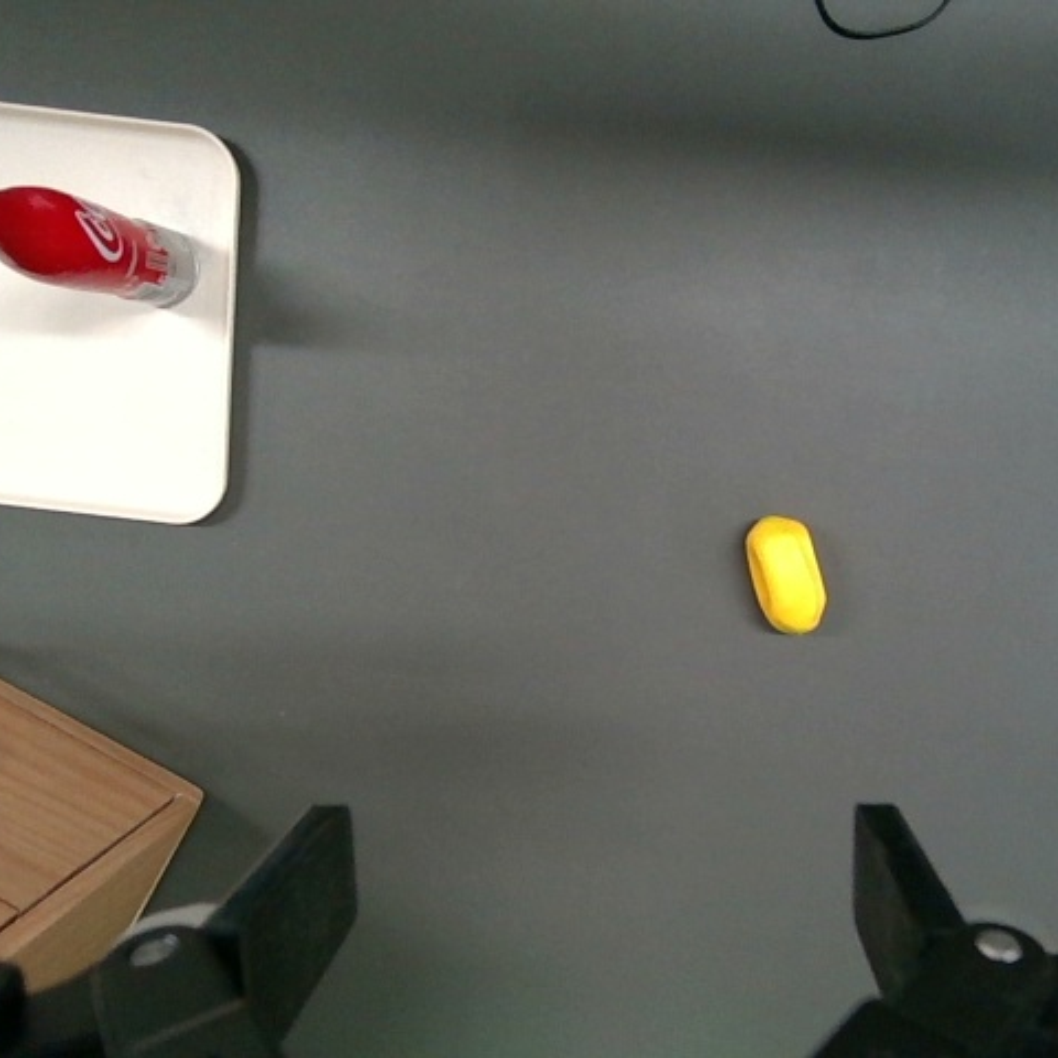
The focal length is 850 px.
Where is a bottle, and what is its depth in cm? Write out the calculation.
Pixel: (47, 232)
Opposite edges: (47, 280), (75, 196)
Size in pixels = √((75 - 47)² + (280 - 196)²) = 89 px
Actual size ≈ 4.9 cm
Distance = focal length × actual size / size in pixels = 850 × 4.9 / 89 = 46.8 cm
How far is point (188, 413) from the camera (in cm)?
58.7
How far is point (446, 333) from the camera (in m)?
0.58
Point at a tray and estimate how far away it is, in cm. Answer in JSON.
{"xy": [80, 402], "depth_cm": 58.6}
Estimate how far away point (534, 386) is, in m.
0.59
